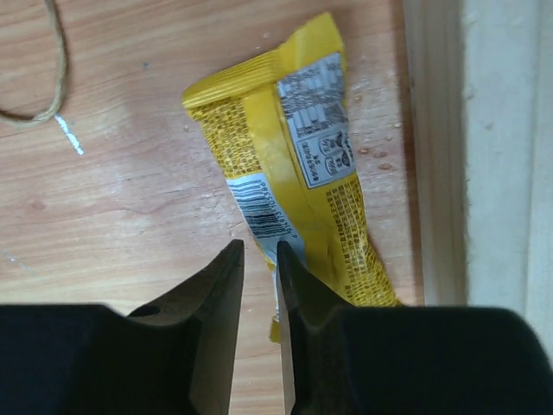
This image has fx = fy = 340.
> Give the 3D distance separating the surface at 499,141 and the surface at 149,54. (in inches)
5.1 inches
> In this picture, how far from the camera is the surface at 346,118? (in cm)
12.0 centimeters
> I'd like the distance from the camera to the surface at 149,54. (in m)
0.137 meters
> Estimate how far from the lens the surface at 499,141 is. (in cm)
8.3 centimeters
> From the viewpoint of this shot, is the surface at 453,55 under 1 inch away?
no
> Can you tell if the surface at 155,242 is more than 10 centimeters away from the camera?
yes
